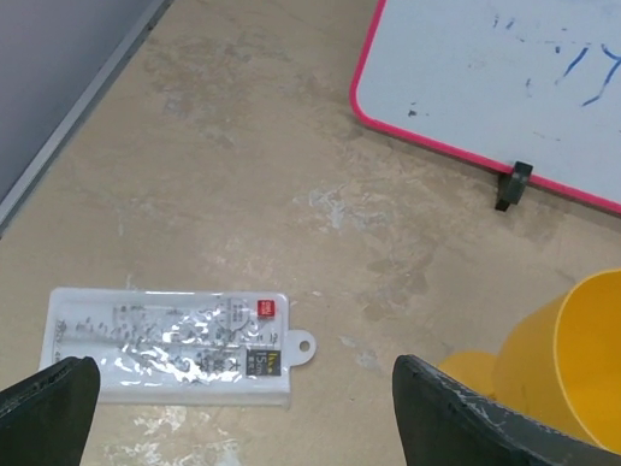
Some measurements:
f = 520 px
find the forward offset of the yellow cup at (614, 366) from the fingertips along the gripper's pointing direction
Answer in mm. 69 mm
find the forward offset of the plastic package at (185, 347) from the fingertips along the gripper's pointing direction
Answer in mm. 133 mm
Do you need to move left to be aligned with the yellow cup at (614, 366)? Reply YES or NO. NO
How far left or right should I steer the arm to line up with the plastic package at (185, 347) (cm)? Left by 5 cm
